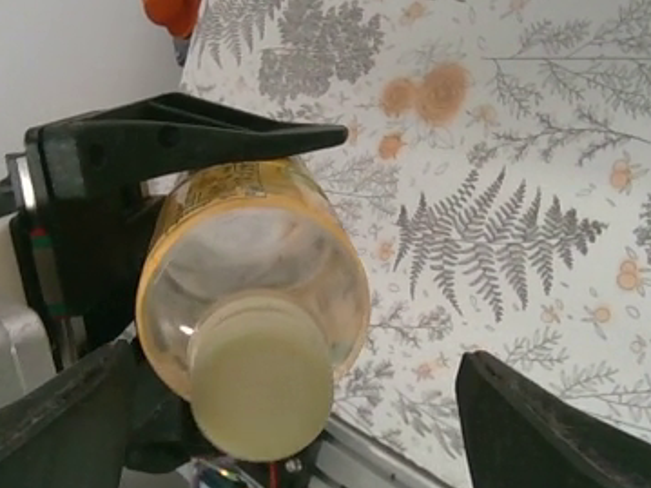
Input: Quick one: depth of the round whitish cap (millimeters)?
Output: 144
Input: How far are the pincers' tips from the bottle (millimeters)?
Output: 14
Input: how much to nudge the hand left or right for the round whitish cap
Answer in millimeters.
Output: left: 7
